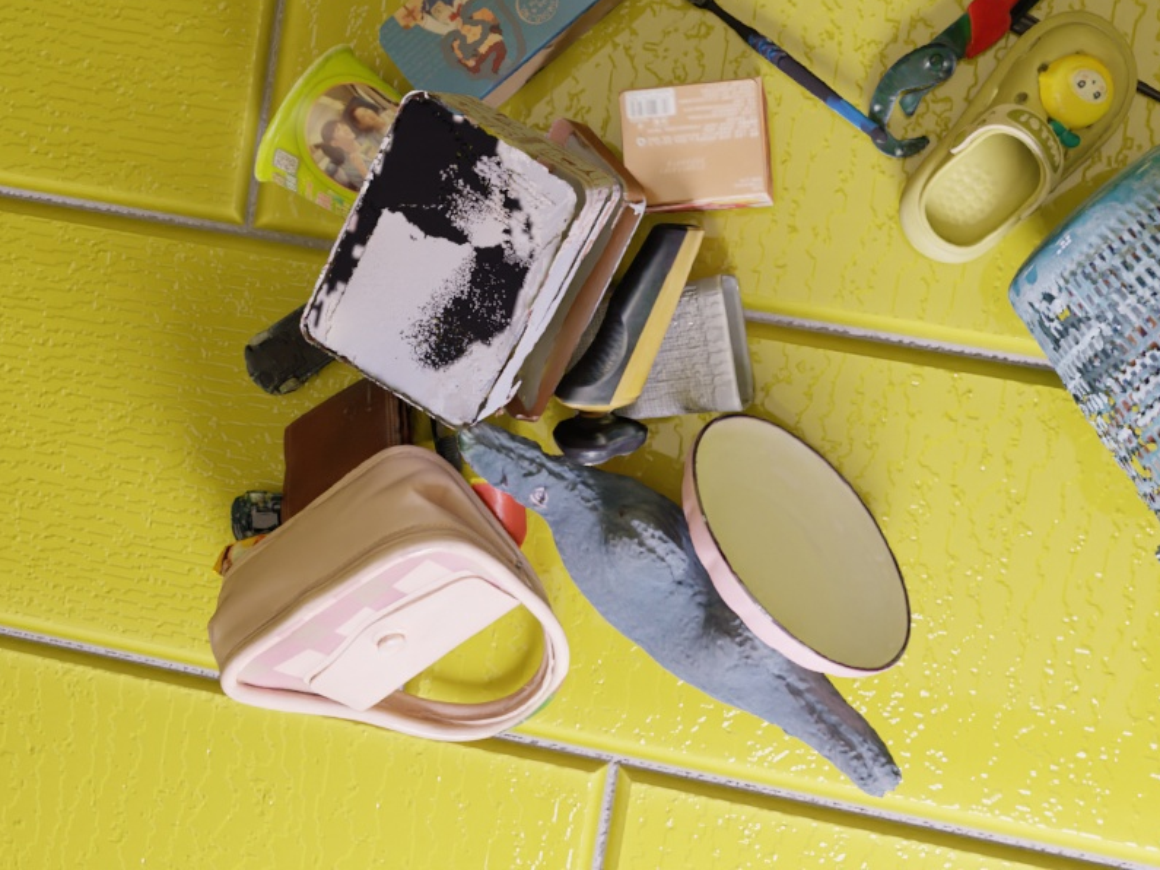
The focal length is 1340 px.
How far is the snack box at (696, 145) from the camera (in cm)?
89.8
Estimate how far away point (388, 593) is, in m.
0.855
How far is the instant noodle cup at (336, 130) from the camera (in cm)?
92.6
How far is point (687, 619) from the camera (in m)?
0.844
